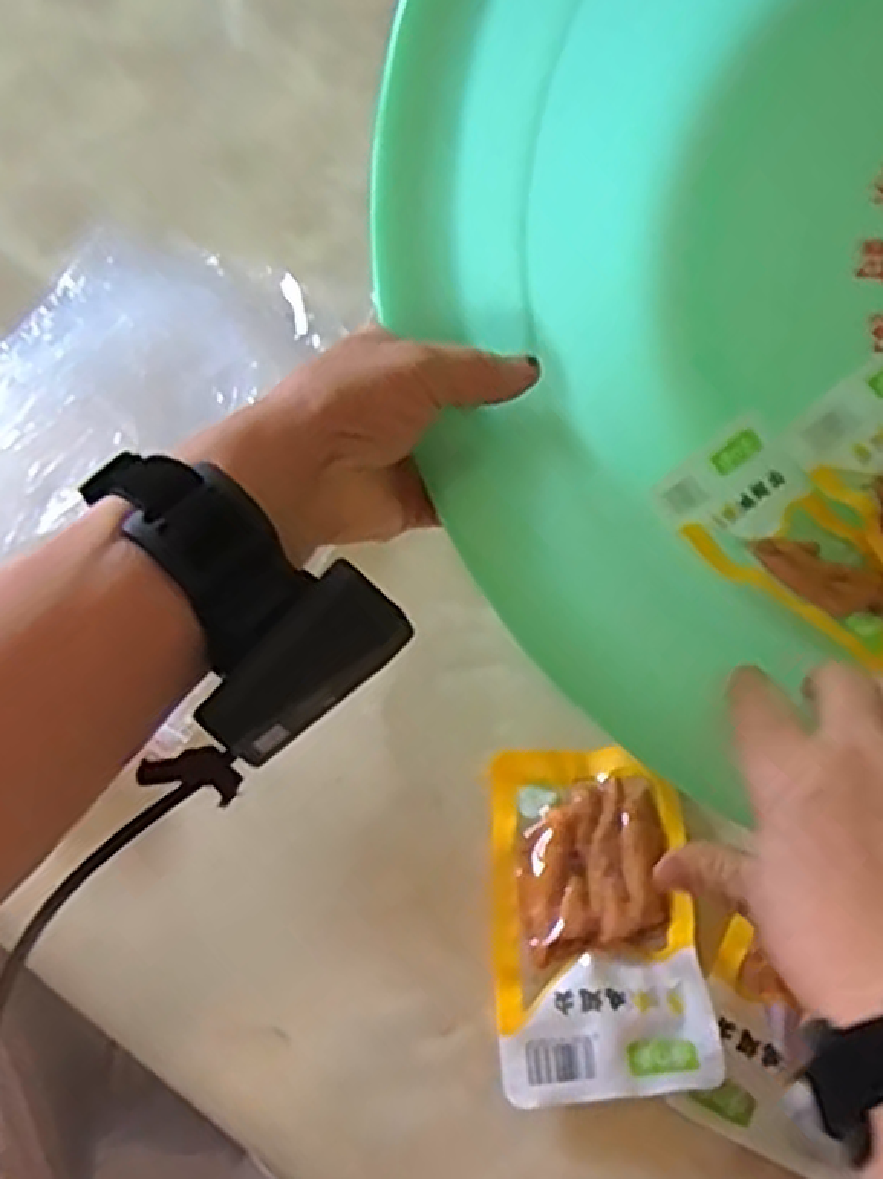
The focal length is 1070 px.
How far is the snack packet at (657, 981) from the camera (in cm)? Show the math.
Edges: (578, 750), (615, 1100)
True span: about 14.3 cm
Span in the image = sqrt((615 - 578)^2 + (1100 - 750)^2) = 352 px
Distance = focal length * true span / span in the image = 1070 * 14.3 / 352 = 43.5 cm
